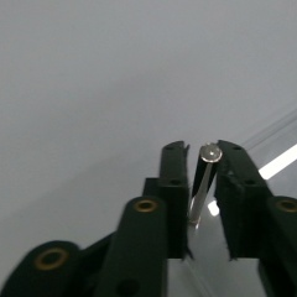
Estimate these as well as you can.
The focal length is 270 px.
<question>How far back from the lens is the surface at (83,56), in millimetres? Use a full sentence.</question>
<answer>The depth of the surface at (83,56) is 191 mm.</answer>
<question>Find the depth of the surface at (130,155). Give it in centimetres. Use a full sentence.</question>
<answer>From where the picture was taken, the surface at (130,155) is about 15.0 cm away.</answer>
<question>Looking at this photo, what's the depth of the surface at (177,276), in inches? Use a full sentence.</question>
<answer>The range from the camera to the surface at (177,276) is 3.9 in.</answer>
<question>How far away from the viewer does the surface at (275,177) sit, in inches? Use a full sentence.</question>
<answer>From the viewpoint of this photo, the surface at (275,177) is 5.4 in away.</answer>
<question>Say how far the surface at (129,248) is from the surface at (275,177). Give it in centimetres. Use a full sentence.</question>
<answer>The surface at (129,248) and the surface at (275,177) are 10.5 cm apart.</answer>
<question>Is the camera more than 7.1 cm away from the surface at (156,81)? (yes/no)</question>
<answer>Yes</answer>
